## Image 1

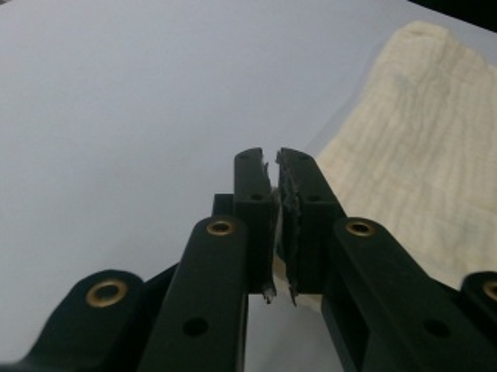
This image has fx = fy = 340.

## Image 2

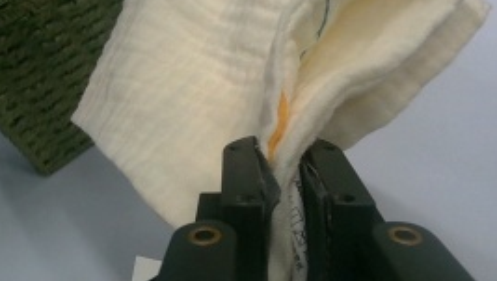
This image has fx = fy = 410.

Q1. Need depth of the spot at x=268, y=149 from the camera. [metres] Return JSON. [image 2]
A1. {"estimate_m": 0.099}

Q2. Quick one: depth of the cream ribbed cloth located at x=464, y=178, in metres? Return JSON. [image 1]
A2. {"estimate_m": 0.195}

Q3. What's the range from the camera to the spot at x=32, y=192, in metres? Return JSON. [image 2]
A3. {"estimate_m": 0.299}

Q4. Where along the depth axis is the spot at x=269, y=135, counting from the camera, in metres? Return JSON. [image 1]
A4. {"estimate_m": 0.207}

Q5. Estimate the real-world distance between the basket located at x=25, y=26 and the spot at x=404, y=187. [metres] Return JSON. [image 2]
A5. {"estimate_m": 0.251}

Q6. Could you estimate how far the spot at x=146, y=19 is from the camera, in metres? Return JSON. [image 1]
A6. {"estimate_m": 0.275}

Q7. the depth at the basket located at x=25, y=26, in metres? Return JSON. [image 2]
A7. {"estimate_m": 0.242}

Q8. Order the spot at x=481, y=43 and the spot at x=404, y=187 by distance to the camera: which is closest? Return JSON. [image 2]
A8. {"estimate": "spot at x=404, y=187"}

